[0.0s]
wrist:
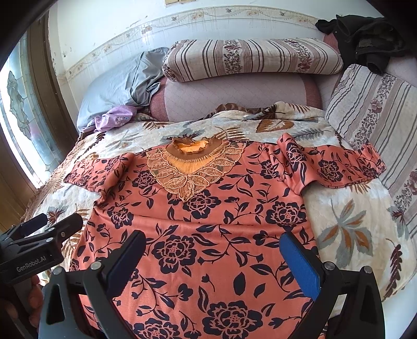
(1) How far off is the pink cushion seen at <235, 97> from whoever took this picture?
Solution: Approx. 0.564 meters
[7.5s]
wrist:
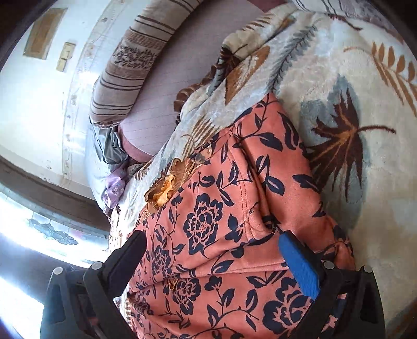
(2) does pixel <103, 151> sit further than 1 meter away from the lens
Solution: No
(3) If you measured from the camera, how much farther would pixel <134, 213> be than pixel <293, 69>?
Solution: Approx. 0.327 meters
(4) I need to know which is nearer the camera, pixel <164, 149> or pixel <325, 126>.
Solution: Pixel <325, 126>
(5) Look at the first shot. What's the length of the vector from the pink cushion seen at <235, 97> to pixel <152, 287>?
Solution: Approx. 0.648 meters
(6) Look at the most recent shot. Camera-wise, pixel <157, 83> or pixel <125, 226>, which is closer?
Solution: Pixel <157, 83>
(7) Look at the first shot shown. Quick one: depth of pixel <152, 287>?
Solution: Approx. 0.192 meters
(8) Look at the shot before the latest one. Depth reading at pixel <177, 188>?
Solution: Approx. 0.347 meters
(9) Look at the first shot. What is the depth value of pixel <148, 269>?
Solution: Approx. 0.213 meters
